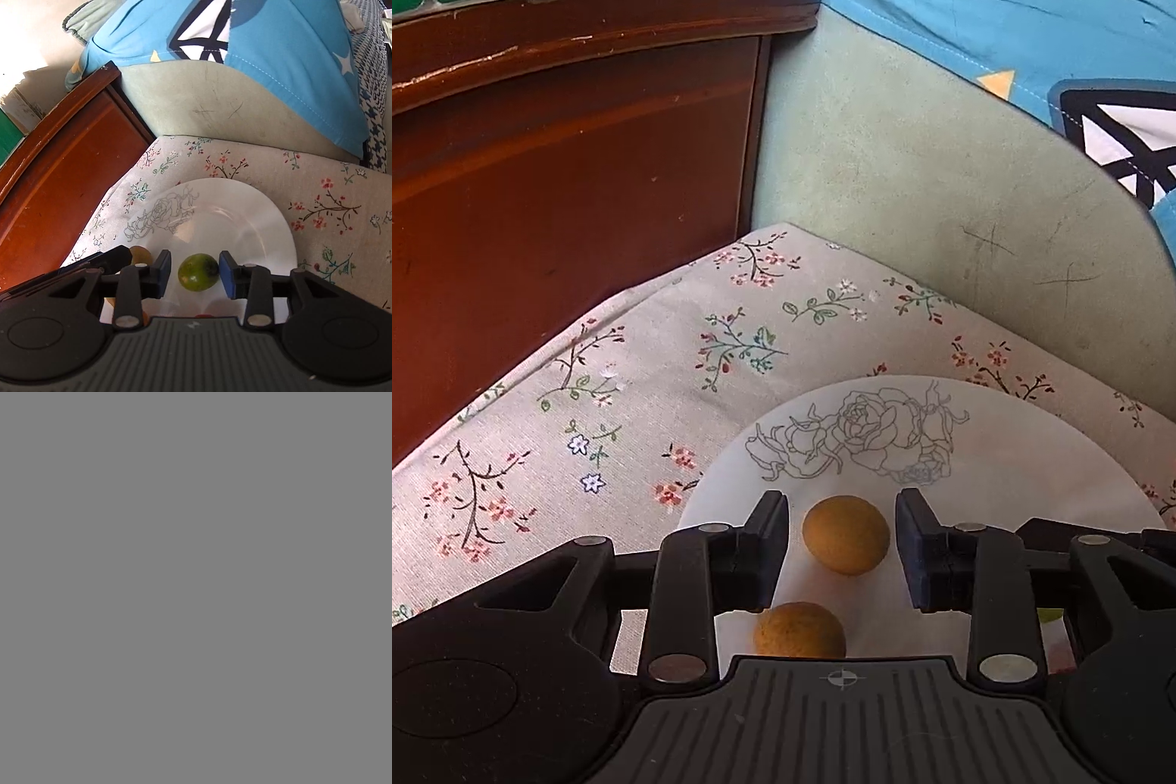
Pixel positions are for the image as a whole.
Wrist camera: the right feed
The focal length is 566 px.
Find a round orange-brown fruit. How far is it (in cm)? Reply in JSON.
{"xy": [845, 535], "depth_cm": 18.6}
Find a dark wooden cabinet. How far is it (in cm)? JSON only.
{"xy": [465, 185], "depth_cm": 17.1}
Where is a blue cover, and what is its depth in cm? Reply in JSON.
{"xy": [996, 34], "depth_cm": 23.1}
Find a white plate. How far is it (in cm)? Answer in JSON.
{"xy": [1003, 466], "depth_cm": 23.9}
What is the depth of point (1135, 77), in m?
0.208
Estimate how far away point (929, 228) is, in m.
0.308
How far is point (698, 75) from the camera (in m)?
0.247
